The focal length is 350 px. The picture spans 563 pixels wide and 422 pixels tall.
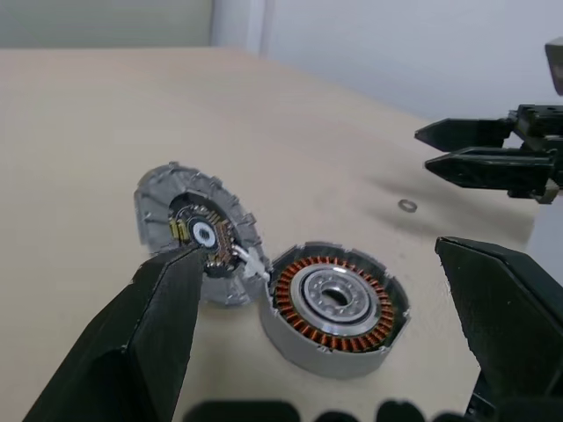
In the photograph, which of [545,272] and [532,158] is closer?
[545,272]

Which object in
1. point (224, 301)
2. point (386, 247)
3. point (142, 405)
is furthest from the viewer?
point (386, 247)

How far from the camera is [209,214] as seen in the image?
20.7 cm

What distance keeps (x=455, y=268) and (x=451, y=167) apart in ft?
0.568

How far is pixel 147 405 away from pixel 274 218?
23.8cm

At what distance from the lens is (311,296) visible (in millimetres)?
208

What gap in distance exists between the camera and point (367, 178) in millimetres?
389

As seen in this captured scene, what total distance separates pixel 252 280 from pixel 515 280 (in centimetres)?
14.4

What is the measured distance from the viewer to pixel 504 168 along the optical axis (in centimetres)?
22.9

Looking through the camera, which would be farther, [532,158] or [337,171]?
[337,171]

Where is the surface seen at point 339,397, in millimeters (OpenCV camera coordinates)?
(30, 100, 185)

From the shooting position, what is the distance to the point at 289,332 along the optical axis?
18.5cm

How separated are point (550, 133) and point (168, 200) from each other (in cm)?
25.2

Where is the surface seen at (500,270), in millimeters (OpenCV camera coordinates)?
(47, 12, 74)

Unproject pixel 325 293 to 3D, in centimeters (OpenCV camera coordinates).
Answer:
(2.7, 4.9, 21.5)

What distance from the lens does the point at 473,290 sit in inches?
3.29

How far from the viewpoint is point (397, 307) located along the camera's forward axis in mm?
215

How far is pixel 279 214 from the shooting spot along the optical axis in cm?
30.3

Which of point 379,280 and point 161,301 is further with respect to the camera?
point 379,280

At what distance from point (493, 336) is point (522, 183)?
20.3 centimetres

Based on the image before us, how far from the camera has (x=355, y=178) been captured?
382 mm

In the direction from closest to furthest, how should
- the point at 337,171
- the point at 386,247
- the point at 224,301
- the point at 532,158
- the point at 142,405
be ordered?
the point at 142,405 < the point at 224,301 < the point at 532,158 < the point at 386,247 < the point at 337,171

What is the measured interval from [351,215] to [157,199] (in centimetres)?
19.7
